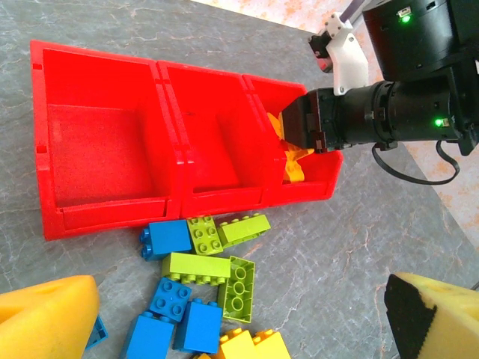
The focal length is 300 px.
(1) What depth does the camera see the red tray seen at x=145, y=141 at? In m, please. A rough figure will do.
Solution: 0.35 m.
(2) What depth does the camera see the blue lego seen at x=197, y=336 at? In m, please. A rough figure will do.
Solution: 0.26 m.
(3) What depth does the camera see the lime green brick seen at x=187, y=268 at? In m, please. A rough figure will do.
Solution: 0.28 m.
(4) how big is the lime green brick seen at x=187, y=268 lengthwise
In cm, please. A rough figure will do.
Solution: 7 cm.
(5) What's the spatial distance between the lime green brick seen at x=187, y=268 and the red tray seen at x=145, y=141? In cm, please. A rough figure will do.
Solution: 16 cm.
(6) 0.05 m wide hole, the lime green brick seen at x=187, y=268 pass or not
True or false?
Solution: True.
